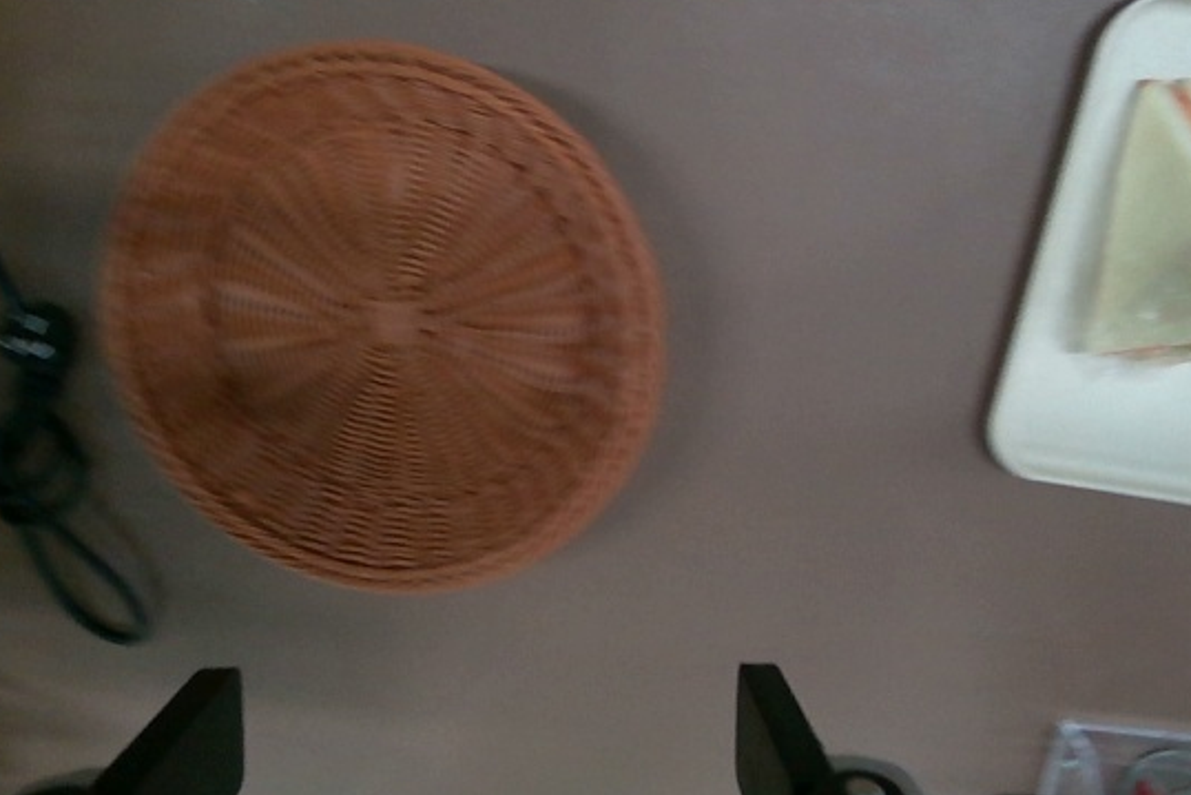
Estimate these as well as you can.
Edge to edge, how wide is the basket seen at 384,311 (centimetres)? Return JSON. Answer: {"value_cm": 29.2}
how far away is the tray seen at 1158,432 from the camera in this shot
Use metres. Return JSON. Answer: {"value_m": 0.485}
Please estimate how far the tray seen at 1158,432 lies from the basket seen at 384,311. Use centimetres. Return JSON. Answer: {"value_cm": 44.5}
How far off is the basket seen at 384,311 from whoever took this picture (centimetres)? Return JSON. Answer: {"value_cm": 48.4}
